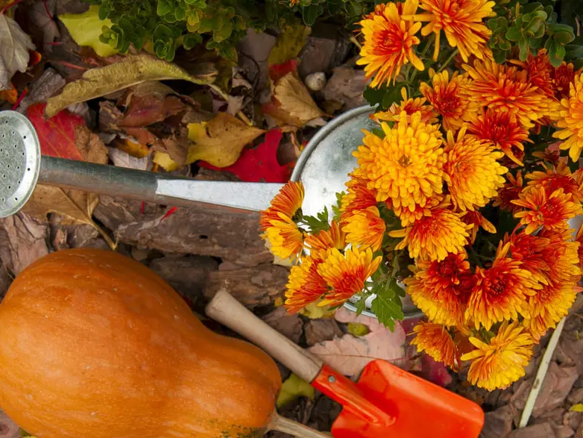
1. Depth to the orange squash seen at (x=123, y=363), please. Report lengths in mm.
605
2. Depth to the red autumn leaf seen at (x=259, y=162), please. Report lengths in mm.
711
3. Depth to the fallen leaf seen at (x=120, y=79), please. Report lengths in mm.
652
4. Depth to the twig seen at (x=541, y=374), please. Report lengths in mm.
706
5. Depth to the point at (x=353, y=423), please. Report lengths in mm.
714
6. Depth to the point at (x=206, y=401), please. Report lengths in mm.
635
